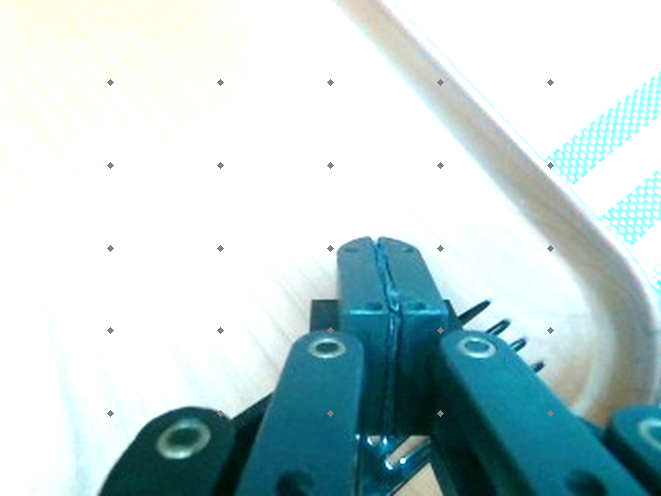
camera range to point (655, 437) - 2.1 inches
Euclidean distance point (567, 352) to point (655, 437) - 2.5 inches
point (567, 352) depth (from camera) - 4.5 inches
